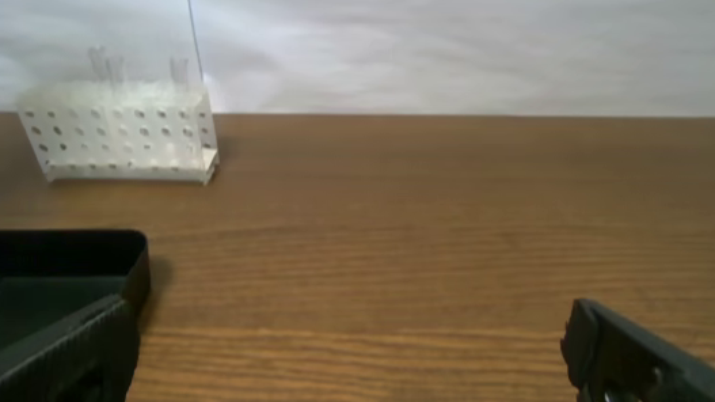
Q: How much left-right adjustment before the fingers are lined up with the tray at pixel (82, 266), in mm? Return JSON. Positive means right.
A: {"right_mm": -215}
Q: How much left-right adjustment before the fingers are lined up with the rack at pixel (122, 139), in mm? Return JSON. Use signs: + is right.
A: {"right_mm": -242}
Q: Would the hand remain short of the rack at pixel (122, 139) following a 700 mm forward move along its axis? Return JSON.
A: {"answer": false}
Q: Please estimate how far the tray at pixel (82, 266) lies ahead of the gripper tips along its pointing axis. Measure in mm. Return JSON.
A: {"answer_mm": 201}
